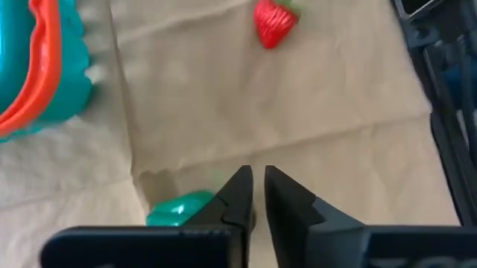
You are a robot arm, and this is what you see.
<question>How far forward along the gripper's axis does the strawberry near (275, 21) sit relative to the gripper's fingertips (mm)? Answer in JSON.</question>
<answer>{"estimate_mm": 92}</answer>
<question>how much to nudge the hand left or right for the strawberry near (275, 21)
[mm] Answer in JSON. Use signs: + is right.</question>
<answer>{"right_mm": 15}</answer>
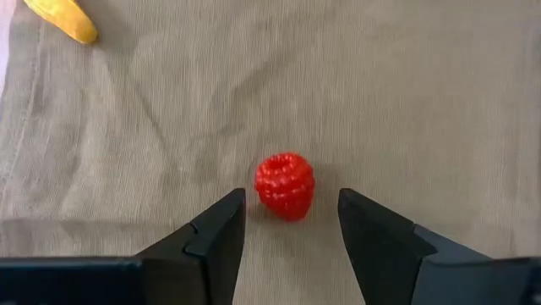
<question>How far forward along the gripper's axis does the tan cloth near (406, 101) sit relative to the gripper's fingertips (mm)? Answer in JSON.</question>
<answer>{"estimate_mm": 27}</answer>
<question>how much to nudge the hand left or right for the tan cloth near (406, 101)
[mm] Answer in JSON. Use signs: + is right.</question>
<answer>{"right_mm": 50}</answer>
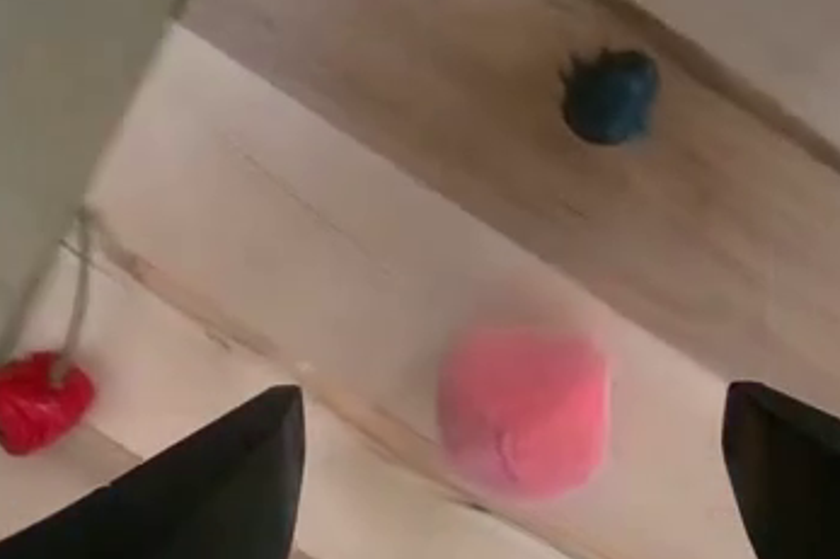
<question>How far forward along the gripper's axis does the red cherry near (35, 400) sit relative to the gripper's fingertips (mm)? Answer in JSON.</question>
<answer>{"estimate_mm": 38}</answer>
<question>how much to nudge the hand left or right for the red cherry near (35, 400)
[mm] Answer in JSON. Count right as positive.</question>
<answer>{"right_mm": -91}</answer>
